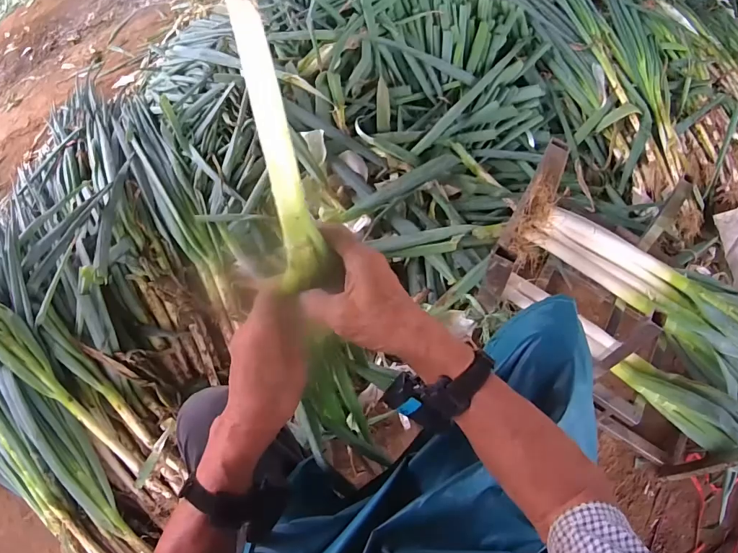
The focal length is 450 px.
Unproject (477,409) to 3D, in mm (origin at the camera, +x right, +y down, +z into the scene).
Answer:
(96, 113, 362)

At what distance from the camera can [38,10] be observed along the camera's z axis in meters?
2.37

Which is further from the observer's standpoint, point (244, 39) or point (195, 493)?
point (195, 493)

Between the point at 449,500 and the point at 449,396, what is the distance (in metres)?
0.18

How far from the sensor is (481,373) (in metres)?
0.36

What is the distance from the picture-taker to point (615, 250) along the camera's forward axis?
786 millimetres

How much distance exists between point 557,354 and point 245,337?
1.129 feet

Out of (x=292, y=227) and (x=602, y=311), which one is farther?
(x=602, y=311)

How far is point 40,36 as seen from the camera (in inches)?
82.63

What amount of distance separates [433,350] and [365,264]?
9.0 cm

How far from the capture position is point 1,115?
1634mm

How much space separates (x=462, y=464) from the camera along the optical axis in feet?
1.70

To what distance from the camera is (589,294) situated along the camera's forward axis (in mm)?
985

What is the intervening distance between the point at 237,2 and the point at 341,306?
0.25 m

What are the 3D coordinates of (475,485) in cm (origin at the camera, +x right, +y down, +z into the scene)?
(13.2, 23.5, 45.7)

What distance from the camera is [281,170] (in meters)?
0.35

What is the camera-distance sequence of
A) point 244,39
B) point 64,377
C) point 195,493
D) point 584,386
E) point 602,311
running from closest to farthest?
point 244,39, point 195,493, point 584,386, point 64,377, point 602,311

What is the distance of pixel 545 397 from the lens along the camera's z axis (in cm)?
46.6

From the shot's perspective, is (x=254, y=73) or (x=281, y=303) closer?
(x=254, y=73)

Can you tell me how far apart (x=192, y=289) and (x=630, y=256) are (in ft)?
3.21

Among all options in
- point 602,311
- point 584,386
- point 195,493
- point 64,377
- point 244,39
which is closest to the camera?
point 244,39

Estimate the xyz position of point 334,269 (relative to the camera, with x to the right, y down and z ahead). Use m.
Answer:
(-0.031, -0.007, 0.395)

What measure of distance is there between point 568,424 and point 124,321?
0.92 meters
